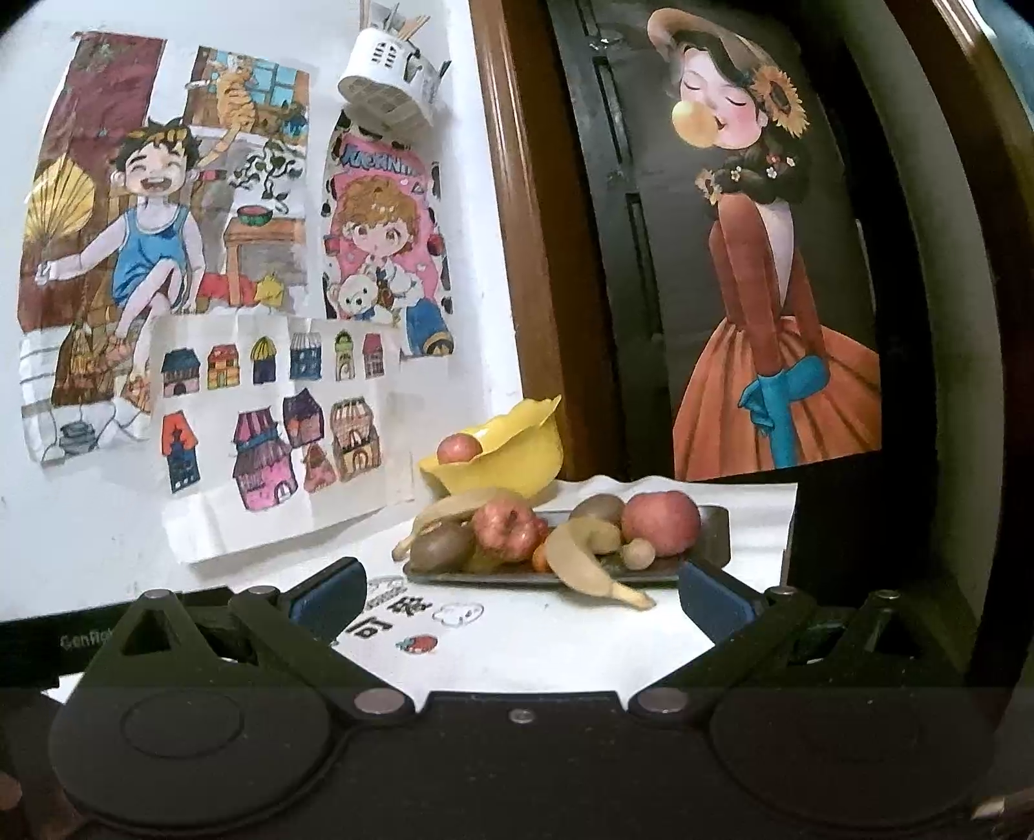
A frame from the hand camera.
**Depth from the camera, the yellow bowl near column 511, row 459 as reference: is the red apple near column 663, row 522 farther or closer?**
Closer

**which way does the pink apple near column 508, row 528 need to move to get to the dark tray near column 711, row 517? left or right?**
Right

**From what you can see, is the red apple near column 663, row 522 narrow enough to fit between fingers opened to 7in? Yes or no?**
Yes

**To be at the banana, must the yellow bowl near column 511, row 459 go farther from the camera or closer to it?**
Closer

